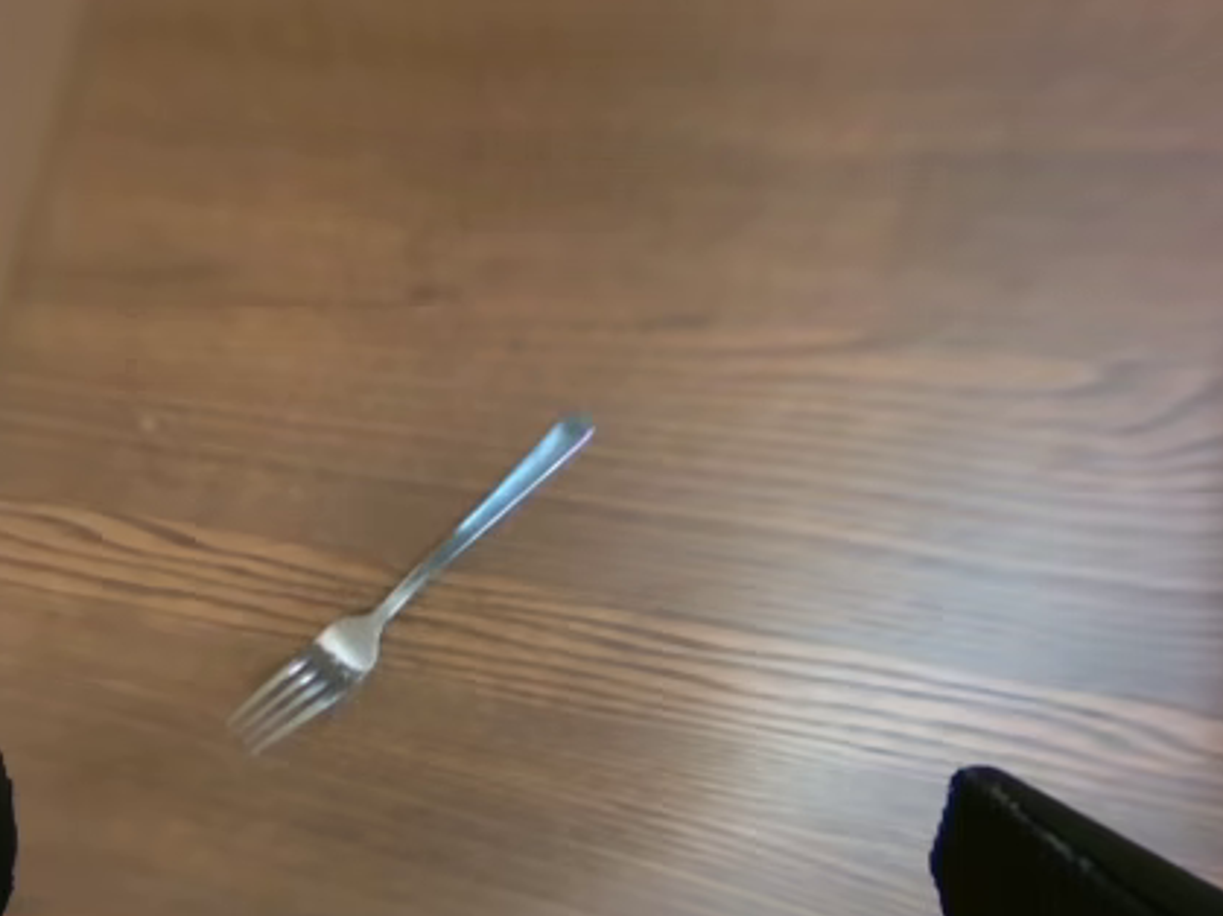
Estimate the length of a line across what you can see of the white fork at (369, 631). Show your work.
Actual size ~ 18.7 cm
Edges: (245, 742), (590, 436)
Size in pixels = sqrt((590 - 245)**2 + (742 - 436)**2) = 461 px
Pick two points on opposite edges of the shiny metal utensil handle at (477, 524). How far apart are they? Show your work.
Actual size ~ 11.7 cm
Edges: (380, 622), (585, 418)
Size in pixels = sqrt((585 - 380)**2 + (622 - 418)**2) = 289 px
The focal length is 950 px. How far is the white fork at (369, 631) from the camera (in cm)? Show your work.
Distance = focal length * actual size / size in pixels = 950 * 18.7 / 461 = 38.5 cm
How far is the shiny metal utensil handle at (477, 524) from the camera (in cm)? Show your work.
Distance = focal length * actual size / size in pixels = 950 * 11.7 / 289 = 38.5 cm
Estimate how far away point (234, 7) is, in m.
0.46
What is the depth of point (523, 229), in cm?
40.7
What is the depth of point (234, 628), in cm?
39.6
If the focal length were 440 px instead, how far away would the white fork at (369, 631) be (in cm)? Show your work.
Distance = focal length * actual size / size in pixels = 440 * 18.7 / 461 = 17.8 cm
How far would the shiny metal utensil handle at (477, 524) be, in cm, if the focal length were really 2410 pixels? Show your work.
Distance = focal length * actual size / size in pixels = 2410 * 11.7 / 289 = 97.6 cm
